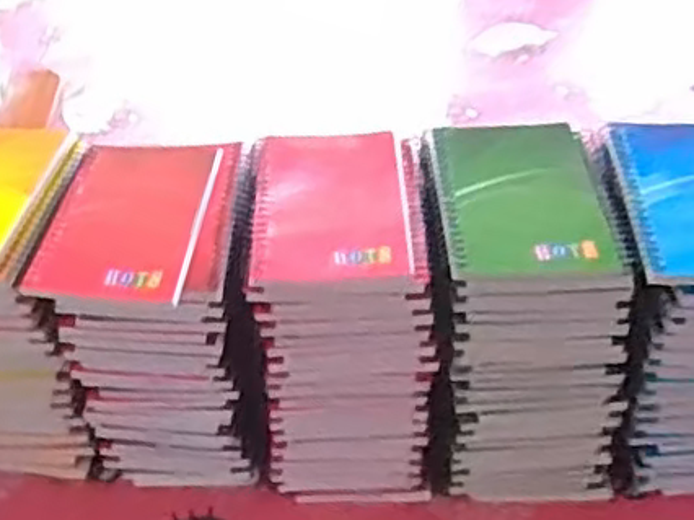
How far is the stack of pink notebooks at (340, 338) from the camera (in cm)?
59.1
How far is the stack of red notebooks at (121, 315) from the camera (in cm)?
60.1
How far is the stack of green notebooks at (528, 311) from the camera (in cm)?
57.9
